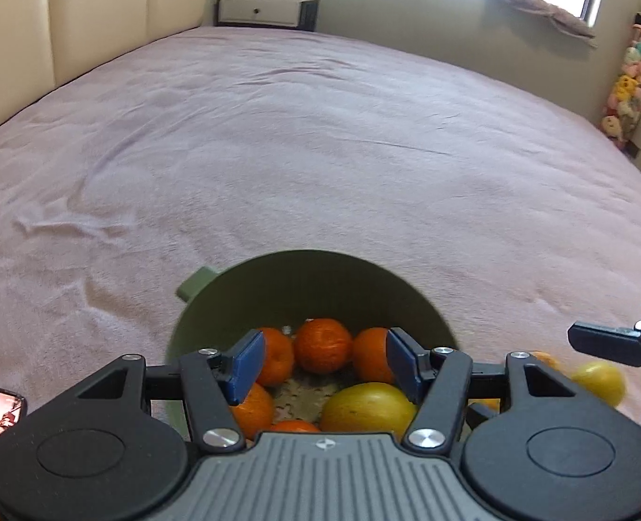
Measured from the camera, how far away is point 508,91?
107.4 cm

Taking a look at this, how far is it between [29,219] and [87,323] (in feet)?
0.704

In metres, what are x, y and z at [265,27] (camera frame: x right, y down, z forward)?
(-0.286, -1.190, 1.491)

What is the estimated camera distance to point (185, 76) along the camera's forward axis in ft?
2.423

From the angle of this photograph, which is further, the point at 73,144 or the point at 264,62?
the point at 264,62

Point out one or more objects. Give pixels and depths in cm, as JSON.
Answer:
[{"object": "white cabinet", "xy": [267, 10], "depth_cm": 143.4}, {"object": "yellow-green fruit", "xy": [368, 409], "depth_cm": 20.9}, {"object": "pink bedspread", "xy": [323, 151], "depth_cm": 52.6}, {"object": "yellow fruit", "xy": [603, 381], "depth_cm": 23.0}, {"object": "green colander bowl", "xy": [319, 277], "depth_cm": 27.1}]

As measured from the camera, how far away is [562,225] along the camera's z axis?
478 millimetres

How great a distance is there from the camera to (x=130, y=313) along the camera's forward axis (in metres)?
0.284

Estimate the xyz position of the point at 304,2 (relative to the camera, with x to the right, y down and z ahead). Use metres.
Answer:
(-0.089, -1.318, 1.439)

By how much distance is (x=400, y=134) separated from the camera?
611 mm

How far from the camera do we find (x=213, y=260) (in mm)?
342

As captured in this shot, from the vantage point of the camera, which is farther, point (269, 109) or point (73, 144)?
point (269, 109)

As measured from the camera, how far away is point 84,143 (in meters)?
0.479

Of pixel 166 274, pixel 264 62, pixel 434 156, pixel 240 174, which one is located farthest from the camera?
pixel 264 62

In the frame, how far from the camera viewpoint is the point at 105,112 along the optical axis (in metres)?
0.571

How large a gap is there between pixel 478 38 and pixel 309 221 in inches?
77.79

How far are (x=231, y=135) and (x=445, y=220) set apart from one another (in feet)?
1.168

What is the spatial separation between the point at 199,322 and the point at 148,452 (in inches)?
7.07
